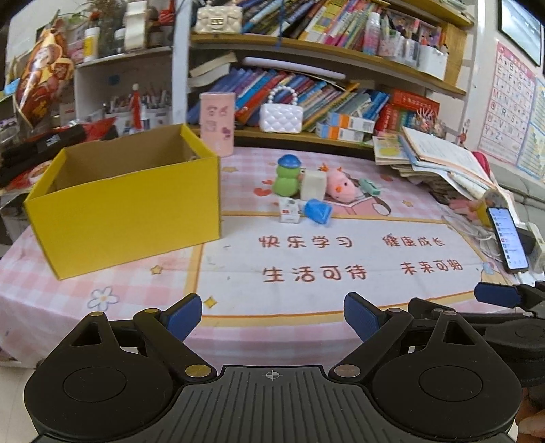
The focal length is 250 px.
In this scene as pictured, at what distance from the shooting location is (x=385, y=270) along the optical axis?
0.326 m

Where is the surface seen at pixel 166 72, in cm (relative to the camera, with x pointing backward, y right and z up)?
(-77.7, -42.2, 63.3)

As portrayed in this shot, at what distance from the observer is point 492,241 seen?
1.329 feet

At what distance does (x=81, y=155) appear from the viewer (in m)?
0.338

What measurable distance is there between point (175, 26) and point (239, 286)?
68.2 cm

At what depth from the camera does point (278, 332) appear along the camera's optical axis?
238 mm

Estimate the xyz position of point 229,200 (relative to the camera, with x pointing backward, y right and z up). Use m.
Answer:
(-0.435, -0.079, 0.061)

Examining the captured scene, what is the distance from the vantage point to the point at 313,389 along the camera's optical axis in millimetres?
53

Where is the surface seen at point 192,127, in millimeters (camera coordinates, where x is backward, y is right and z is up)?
(-691, -248, 323)

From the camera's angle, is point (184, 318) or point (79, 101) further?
point (79, 101)

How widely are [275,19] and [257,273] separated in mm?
711

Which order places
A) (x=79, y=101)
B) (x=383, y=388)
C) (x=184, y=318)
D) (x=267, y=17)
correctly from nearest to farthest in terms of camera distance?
(x=383, y=388) < (x=184, y=318) < (x=267, y=17) < (x=79, y=101)

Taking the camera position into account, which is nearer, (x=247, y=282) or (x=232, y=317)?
(x=232, y=317)

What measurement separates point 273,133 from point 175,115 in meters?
0.288

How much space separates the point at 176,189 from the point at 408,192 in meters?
0.536

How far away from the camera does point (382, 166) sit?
2.307 ft

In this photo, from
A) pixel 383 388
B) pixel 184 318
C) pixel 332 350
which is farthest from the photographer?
pixel 332 350

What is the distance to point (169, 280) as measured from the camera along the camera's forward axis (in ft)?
0.902

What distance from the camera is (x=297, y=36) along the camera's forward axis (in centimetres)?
58.6

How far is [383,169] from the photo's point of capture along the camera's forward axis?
68.1cm

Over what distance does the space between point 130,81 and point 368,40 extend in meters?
0.887

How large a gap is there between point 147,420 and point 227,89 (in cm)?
80.4

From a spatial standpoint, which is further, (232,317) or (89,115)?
(89,115)
